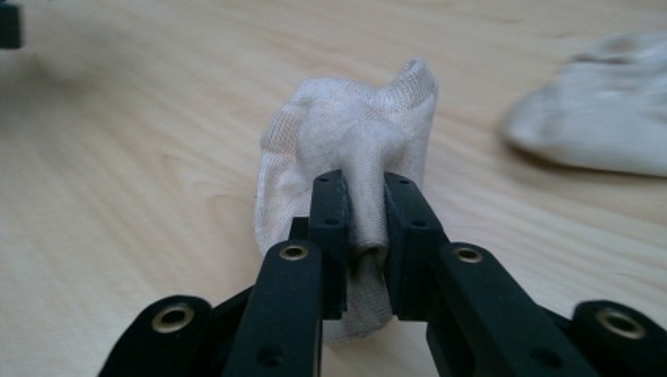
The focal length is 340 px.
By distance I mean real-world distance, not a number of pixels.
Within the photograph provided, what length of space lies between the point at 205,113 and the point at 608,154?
0.684 ft

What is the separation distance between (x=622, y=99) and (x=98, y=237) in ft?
0.855

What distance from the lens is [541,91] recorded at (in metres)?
0.177

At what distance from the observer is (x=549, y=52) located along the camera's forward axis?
0.211 meters

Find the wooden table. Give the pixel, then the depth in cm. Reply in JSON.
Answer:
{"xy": [134, 157], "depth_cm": 19.2}

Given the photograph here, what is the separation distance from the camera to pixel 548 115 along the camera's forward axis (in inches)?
6.30

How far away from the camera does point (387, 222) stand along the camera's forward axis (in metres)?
0.089

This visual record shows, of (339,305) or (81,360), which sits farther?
(81,360)

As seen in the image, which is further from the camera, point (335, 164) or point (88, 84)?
point (88, 84)

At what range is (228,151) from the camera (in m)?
0.187

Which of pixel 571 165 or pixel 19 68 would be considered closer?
pixel 571 165

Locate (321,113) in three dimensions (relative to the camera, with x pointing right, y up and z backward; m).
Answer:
(-0.004, 0.026, -0.122)

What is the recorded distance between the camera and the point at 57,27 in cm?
29.6

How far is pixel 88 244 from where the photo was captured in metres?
0.161

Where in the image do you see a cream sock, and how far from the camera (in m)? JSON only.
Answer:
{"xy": [346, 148], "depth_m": 0.103}

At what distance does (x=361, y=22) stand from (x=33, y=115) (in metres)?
0.233

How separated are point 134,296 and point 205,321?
0.356 ft

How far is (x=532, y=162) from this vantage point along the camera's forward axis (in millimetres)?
163

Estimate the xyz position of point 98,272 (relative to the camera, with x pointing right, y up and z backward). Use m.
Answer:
(-0.104, -0.038, -0.151)
